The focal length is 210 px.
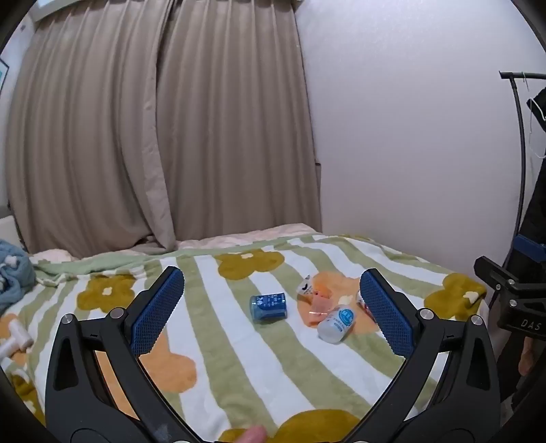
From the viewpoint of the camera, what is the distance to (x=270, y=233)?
1116mm

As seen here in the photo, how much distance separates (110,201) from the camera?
79.0cm

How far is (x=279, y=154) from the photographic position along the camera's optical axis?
1.252m

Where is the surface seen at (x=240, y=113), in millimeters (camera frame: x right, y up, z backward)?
(-181, 580, -1124)

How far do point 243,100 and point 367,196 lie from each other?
877mm

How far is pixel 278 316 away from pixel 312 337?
10.2cm

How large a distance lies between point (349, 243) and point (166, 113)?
1.072 metres

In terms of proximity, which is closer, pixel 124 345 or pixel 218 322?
pixel 124 345

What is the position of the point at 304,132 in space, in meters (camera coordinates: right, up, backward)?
(0.211, 0.506, -1.256)

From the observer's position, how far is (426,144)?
24.91 inches

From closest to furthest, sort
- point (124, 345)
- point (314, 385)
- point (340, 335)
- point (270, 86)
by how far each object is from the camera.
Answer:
point (124, 345) → point (314, 385) → point (340, 335) → point (270, 86)

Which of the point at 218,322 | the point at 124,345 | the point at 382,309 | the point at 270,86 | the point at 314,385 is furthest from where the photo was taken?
the point at 270,86

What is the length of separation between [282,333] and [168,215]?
2.210 ft

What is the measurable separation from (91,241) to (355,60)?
1.691 meters

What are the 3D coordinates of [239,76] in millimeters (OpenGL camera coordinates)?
(-197, 836, -1084)

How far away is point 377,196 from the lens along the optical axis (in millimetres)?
904

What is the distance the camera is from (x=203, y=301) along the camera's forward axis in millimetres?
541

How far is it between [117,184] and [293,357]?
3.281ft

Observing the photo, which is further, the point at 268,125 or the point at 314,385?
the point at 268,125

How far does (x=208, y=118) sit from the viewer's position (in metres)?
1.070

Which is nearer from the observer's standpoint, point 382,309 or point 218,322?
point 382,309

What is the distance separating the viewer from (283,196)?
1.298m

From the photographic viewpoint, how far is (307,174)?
4.225 ft
